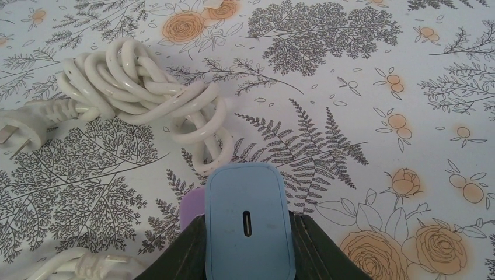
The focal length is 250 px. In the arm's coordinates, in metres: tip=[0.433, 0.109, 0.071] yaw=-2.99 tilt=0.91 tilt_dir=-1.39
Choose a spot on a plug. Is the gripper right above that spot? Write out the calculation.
Plug: pixel (23, 126)
Spot straight below the gripper: (253, 231)
Error right in the picture ≈ -0.163 m
Error up in the picture ≈ 0.074 m
Picture right, in the arm's axes = (cos(yaw), sin(yaw)) = (cos(-2.99), sin(-2.99)) = (-0.989, -0.151)
Picture up, in the arm's axes = (-sin(yaw), cos(yaw)) = (0.151, -0.989)
Move = error right × picture right + error up × picture up = -0.163 × (-0.989, -0.151) + 0.074 × (0.151, -0.989) = (0.172, -0.049) m
New position = tip + move = (0.433, 0.109) + (0.172, -0.049) = (0.605, 0.060) m
Length of the move = √(0.172² + (-0.049)²) = 0.179 m
Lined up (within 0.02 m)? 0.179 ≥ 0.02, so no
